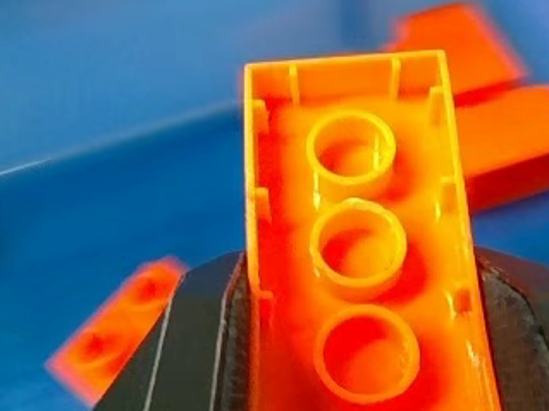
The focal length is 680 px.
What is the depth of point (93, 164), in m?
0.18
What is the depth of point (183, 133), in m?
0.18
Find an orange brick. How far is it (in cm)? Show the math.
Position in the image: (370, 358)
Endpoints: (247, 274), (473, 267)
Size in the image = sqrt((473 - 247)^2 + (274 - 267)^2) = 226 px
True size: about 2.9 cm
Depth = focal length * true size / size in the image = 680 * 2.9 / 226 = 8.7 cm
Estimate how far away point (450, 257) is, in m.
0.09
